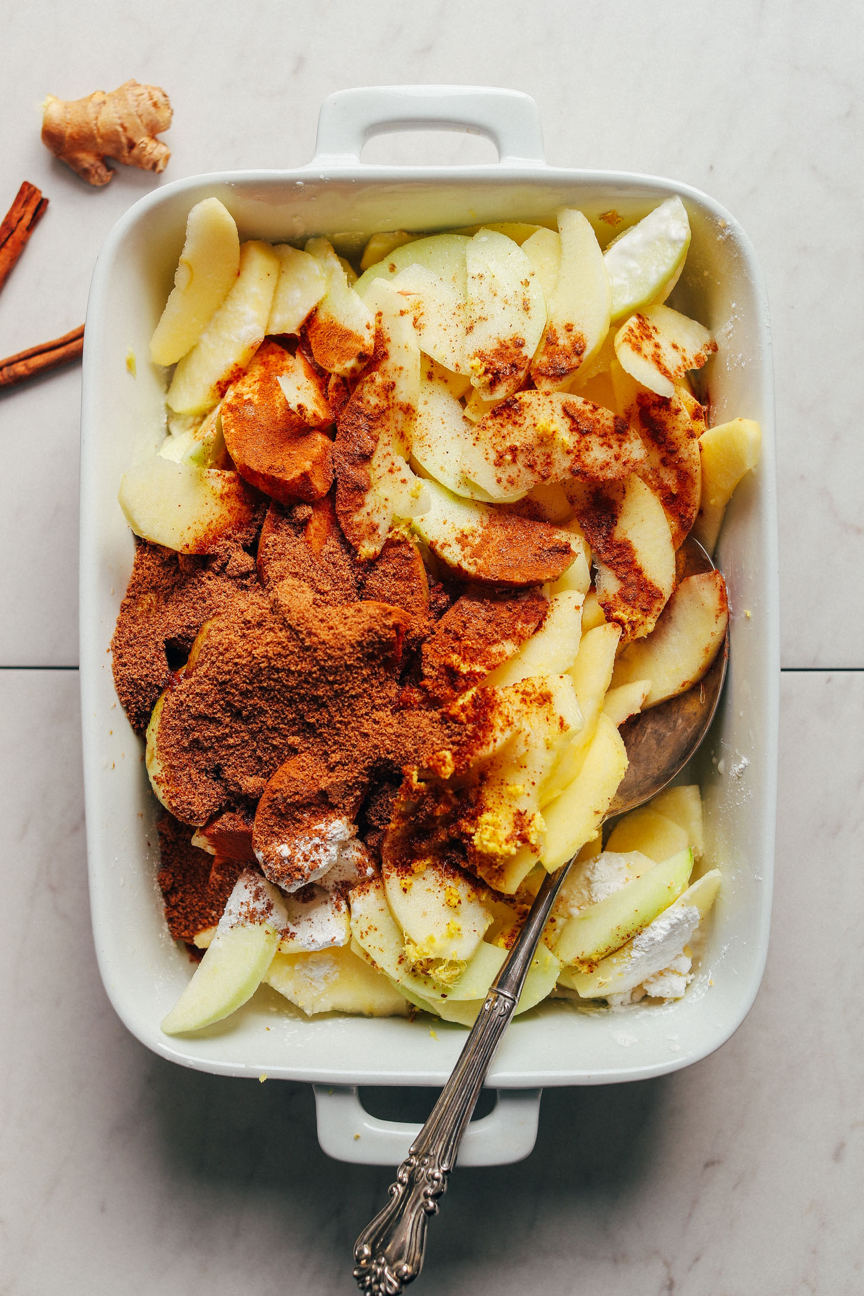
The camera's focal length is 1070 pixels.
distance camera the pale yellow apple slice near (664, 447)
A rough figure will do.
36 cm, roughly.
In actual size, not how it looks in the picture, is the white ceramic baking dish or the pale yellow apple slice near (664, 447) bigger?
The white ceramic baking dish wins.
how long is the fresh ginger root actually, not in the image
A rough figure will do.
It measures roughly 5 cm.
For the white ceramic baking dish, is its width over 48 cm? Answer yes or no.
no
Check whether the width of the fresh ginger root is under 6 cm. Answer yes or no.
yes
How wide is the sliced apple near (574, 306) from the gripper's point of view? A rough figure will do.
I'd put it at 2 cm.
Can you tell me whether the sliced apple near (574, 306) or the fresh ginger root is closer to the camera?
Should be the sliced apple.
